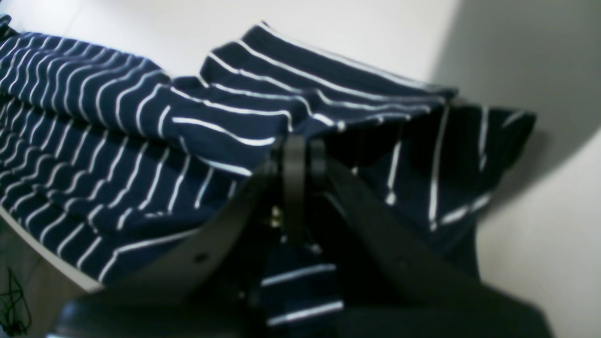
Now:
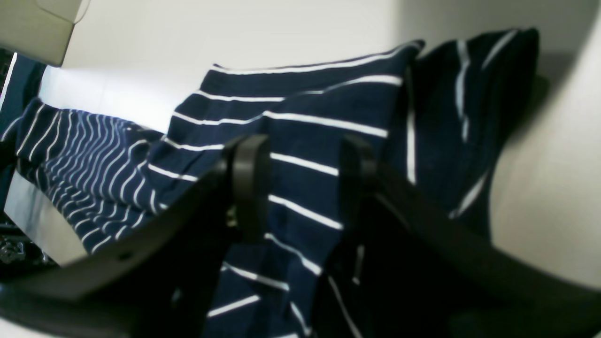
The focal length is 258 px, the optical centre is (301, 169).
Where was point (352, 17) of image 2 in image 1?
[387, 68]
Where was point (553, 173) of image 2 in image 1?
[492, 247]
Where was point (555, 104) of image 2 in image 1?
[507, 202]
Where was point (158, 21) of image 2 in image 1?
out of view
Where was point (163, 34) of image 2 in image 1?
out of view
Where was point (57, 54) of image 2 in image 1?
out of view
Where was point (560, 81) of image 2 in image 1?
[515, 188]
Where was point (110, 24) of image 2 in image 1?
out of view
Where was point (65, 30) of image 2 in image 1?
out of view
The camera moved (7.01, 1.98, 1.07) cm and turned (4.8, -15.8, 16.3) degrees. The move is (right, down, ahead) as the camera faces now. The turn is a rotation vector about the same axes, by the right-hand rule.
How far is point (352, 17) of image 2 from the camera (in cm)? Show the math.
In image 1: (387, 68)
Lens distortion: small
Corrected for the turn = (387, 68) rotated by (-4.8, 15.8, -16.3) degrees = (437, 49)
Shift in x = 437 - 352 = 85 px
Pixels from centre = 437 - 301 = 136 px
Depth = (focal length * move right - pixels from centre * move ahead) / shift = (258 * 7.01 - 136 * 1.07) / 85 = (1808.58 - 145.52) / 85 = 1663.06 / 85 = 19.6 cm
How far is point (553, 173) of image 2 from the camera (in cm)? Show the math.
In image 1: (492, 247)
Lens distortion: small
Corrected for the turn = (492, 247) rotated by (-4.8, 15.8, -16.3) degrees = (668, 211)
Shift in x = 668 - 553 = 115 px
Pixels from centre = 668 - 301 = 367 px
Depth = (focal length * move right - pixels from centre * move ahead) / shift = (258 * 7.01 - 367 * 1.07) / 115 = (1808.58 - 392.69) / 115 = 1415.89 / 115 = 12.3 cm
